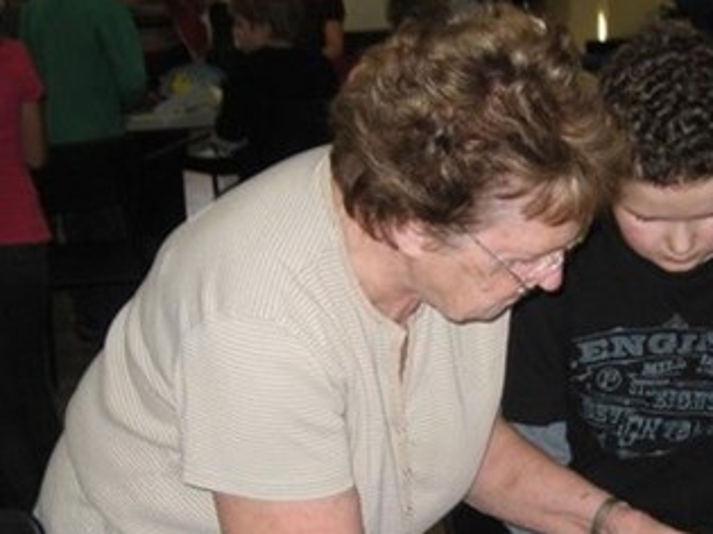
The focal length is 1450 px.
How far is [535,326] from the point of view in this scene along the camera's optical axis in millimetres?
1926

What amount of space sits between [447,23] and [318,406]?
38cm

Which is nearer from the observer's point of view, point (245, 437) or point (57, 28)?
point (245, 437)

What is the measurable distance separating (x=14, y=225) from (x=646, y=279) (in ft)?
7.21

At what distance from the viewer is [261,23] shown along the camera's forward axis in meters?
5.45

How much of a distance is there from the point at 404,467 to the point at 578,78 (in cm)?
46

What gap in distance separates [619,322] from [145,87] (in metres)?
3.54

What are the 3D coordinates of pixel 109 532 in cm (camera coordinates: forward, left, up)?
(167, 28, -30)

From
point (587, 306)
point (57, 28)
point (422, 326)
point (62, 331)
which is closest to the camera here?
point (422, 326)

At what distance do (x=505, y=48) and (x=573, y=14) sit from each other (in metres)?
8.50

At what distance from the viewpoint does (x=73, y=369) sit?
17.3 feet

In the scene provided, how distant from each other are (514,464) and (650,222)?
342 mm

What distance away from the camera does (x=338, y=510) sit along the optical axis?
54.7 inches

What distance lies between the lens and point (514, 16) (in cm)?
139

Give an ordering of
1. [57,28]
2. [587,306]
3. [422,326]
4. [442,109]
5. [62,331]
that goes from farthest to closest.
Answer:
[62,331] → [57,28] → [587,306] → [422,326] → [442,109]

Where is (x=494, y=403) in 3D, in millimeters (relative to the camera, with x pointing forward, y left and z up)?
(1649, -158, -157)

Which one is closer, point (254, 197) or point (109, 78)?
point (254, 197)

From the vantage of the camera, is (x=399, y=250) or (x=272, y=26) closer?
(x=399, y=250)

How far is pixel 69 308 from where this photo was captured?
19.9ft

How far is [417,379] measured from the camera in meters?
1.54

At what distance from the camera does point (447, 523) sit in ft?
7.16

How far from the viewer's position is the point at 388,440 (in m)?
1.51

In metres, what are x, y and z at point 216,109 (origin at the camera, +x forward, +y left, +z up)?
(5.62, 0.53, 0.60)
